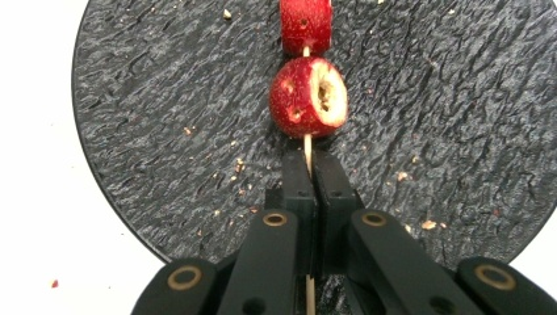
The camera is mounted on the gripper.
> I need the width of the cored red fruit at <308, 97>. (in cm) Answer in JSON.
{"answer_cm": 2.5}
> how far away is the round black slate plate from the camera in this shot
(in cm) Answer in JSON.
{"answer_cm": 13.2}
